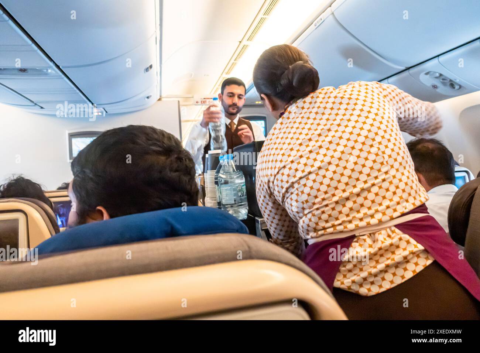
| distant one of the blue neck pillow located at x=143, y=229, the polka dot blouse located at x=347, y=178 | The polka dot blouse. |
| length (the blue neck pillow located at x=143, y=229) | 33.1 cm. |
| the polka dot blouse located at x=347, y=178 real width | 39.6 cm. |
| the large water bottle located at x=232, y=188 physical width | 10.8 cm. |
